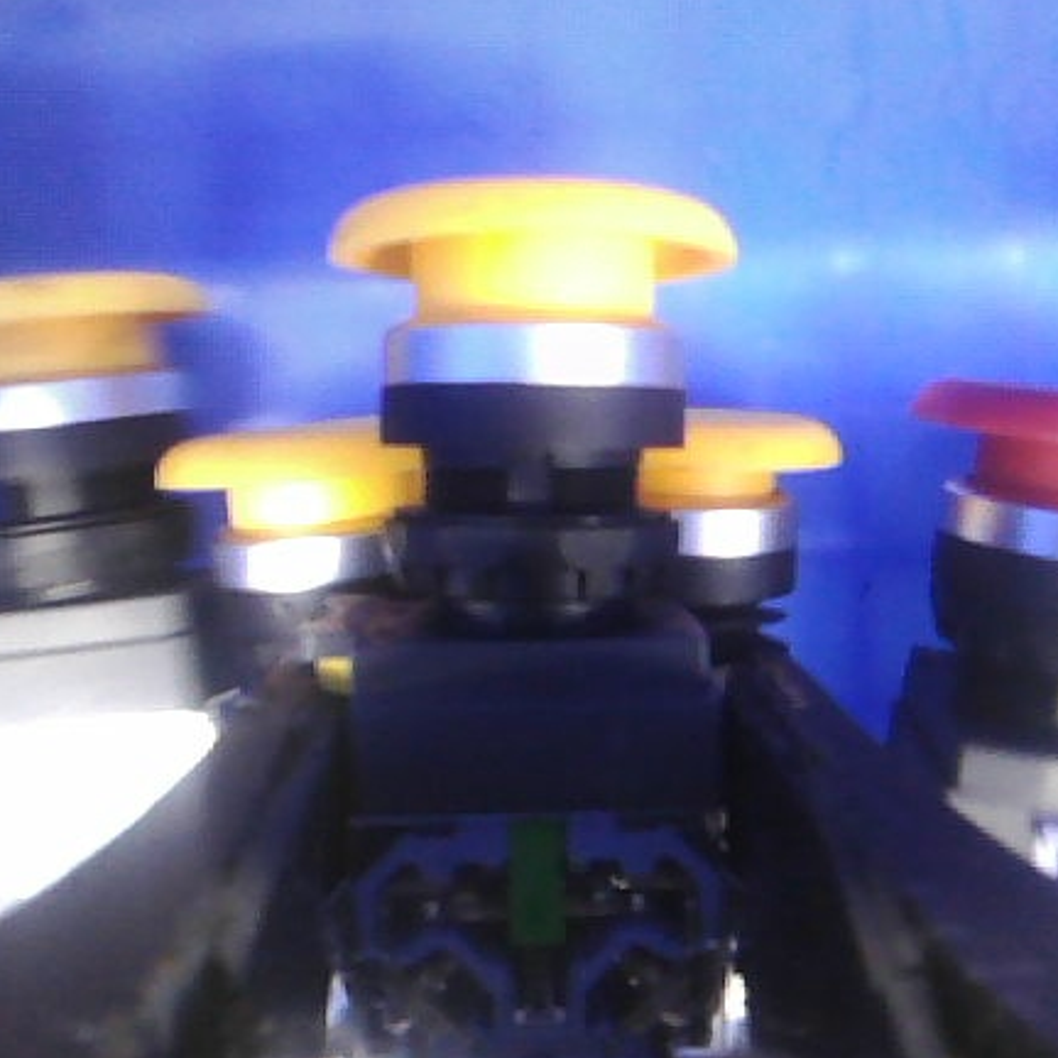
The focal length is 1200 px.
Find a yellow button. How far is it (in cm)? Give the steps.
Pixel: (45, 324)
Edge pixels: (35, 278), (44, 378)
Apparent size = √((44 − 35)² + (378 − 278)²) = 100 px
Physical size ≈ 1.2 cm
Distance = focal length × physical size ÷ apparent size = 1200 × 1.2 ÷ 100 = 14.4 cm
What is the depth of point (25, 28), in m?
0.176
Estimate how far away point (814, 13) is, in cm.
16.6
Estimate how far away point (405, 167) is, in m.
0.173
